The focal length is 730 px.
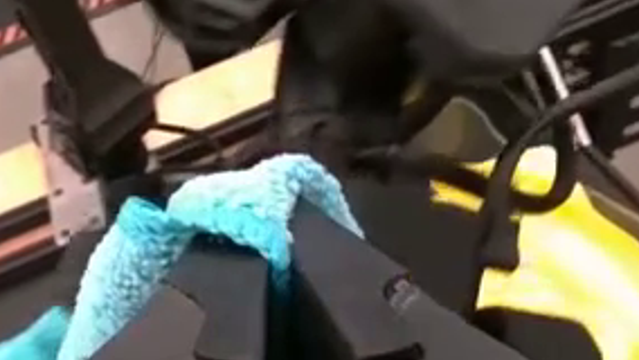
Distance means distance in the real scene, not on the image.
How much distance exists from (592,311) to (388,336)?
1.319 feet

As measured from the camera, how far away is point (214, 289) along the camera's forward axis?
0.073 meters

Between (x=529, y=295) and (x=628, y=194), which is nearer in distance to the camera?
(x=529, y=295)

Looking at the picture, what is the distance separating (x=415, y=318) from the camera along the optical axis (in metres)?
0.070

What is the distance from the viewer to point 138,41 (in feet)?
6.892

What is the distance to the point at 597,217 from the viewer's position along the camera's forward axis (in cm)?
50.3

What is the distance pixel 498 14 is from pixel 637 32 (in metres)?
0.588

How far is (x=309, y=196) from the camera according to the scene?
3.97 inches

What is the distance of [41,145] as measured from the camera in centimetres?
74.4

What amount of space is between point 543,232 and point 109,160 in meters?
0.355

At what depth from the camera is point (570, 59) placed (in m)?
0.761

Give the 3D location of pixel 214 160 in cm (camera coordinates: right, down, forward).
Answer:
(-10.2, -1.9, 69.4)

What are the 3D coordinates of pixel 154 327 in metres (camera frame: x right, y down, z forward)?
(-0.015, 0.013, 0.065)

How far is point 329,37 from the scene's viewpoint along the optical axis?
265 millimetres

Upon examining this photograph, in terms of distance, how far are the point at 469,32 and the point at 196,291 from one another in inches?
6.84

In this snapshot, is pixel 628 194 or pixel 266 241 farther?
pixel 628 194

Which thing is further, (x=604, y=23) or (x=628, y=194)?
(x=604, y=23)
